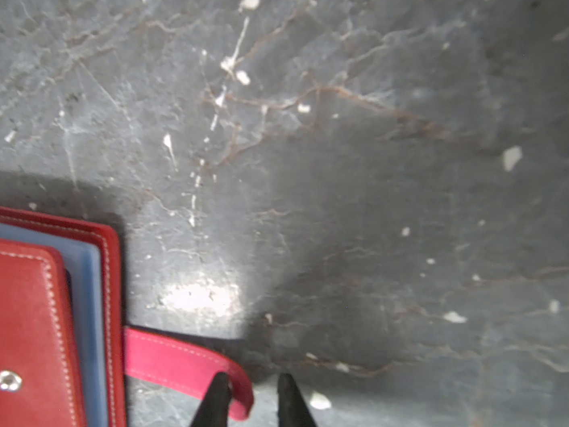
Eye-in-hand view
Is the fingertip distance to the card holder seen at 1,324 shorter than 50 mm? No.
